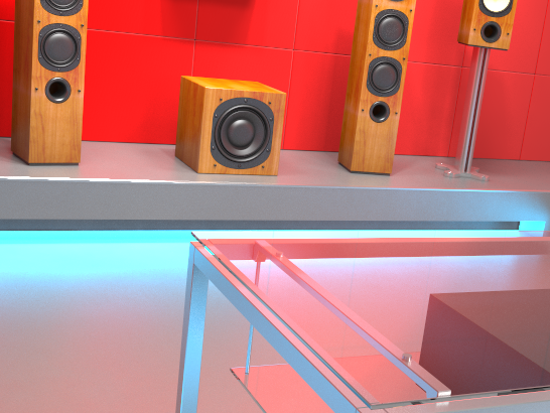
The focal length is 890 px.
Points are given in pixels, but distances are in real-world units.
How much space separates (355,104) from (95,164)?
3.99 feet

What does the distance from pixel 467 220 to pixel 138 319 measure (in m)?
1.91

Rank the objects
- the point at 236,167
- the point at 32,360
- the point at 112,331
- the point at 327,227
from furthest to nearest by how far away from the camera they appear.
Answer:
the point at 327,227 > the point at 236,167 > the point at 112,331 > the point at 32,360

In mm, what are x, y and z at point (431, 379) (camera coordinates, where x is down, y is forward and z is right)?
(167, 847, 151)

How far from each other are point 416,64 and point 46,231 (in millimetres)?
2156

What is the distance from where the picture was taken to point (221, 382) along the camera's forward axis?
2.40 m

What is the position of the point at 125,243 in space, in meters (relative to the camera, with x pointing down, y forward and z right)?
(0.15, 3.56, -0.58)

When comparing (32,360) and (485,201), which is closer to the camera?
(32,360)

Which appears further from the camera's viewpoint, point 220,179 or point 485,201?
point 485,201

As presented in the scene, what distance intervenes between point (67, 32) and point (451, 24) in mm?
2140

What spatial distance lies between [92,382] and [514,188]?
2566mm

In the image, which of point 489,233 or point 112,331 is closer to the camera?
point 489,233

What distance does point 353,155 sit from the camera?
414 centimetres

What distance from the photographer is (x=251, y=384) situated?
1.29m

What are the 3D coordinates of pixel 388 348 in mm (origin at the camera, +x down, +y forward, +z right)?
(147, 915, 117)

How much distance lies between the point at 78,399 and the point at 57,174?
1409mm

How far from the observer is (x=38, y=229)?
142 inches

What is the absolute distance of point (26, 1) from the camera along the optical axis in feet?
11.4

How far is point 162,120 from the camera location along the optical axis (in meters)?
4.29

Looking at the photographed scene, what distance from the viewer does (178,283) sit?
124 inches

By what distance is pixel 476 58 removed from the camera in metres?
4.29

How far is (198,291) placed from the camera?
1.27 metres

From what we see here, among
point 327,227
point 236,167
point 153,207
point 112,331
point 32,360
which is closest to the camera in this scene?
point 32,360
